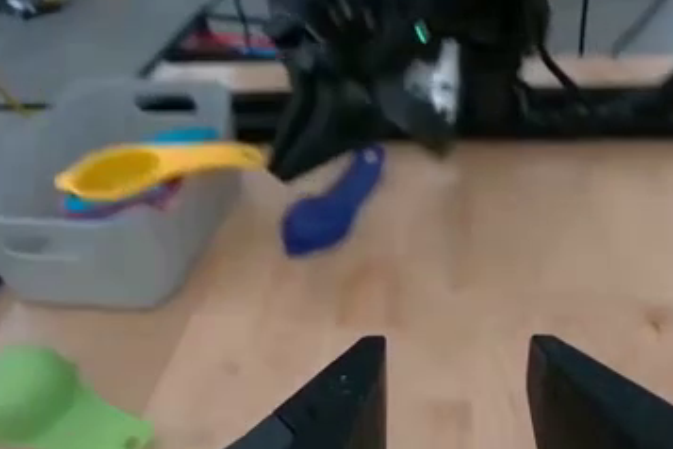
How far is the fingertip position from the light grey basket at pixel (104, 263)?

~346 mm

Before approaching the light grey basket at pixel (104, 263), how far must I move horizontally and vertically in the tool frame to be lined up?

left 202 mm, down 75 mm

